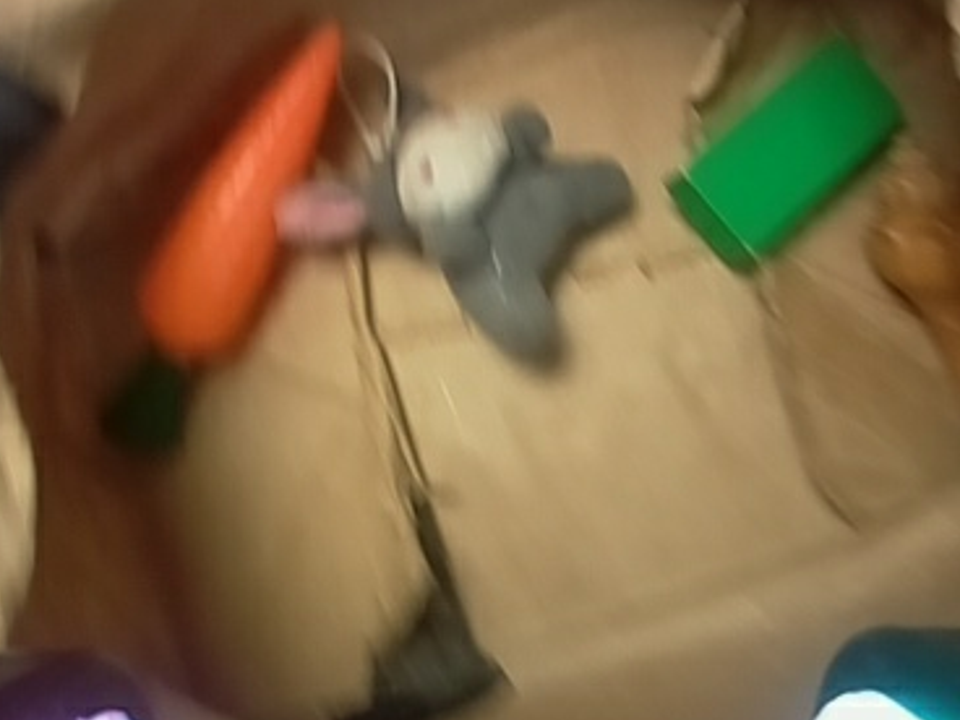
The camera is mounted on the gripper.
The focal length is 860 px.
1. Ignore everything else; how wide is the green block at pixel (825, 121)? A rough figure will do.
0.03 m
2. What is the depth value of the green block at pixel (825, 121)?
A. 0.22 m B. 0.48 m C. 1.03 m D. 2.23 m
A
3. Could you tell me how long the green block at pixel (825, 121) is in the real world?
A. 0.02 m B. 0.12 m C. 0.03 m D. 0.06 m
D
